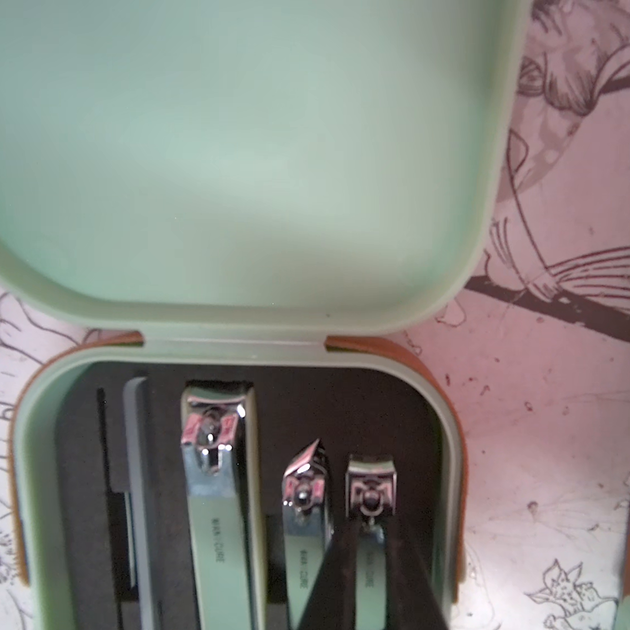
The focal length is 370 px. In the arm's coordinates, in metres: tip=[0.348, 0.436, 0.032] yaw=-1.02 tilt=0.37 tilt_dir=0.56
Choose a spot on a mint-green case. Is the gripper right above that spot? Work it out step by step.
Mint-green case: at (218, 176)
Where the gripper would land: (373, 538)
Error right in the picture: about -0.030 m
Error up in the picture: about 0.079 m
Picture right, in the arm's axes = (cos(yaw), sin(yaw)) = (cos(-1.02), sin(-1.02)) = (0.523, -0.852)
Picture up, in the arm's axes = (-sin(yaw), cos(yaw)) = (0.852, 0.523)
Move = error right * picture right + error up * picture up = -0.030 * (0.523, -0.852) + 0.079 * (0.852, 0.523) = (0.052, 0.067) m
New position = tip + move = (0.348, 0.436) + (0.052, 0.067) = (0.400, 0.503) m
Length of the move = sqrt(0.052^2 + 0.067^2) = 0.085 m
Lined up (within 0.02 m)? 0.085 >= 0.02, so no
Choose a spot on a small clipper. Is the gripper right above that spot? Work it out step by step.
Small clipper: at (214, 408)
Where the gripper would land: (373, 538)
Error right in the picture: about -0.039 m
Error up in the picture: about 0.031 m
Picture right, in the arm's axes = (cos(yaw), sin(yaw)) = (cos(-1.02), sin(-1.02)) = (0.523, -0.852)
Picture up, in the arm's axes = (-sin(yaw), cos(yaw)) = (0.852, 0.523)
Move = error right * picture right + error up * picture up = -0.039 * (0.523, -0.852) + 0.031 * (0.852, 0.523) = (0.006, 0.049) m
New position = tip + move = (0.348, 0.436) + (0.006, 0.049) = (0.354, 0.485) m
Length of the move = sqrt(0.006^2 + 0.049^2) = 0.049 m
Lined up (within 0.02 m)? 0.049 >= 0.02, so no
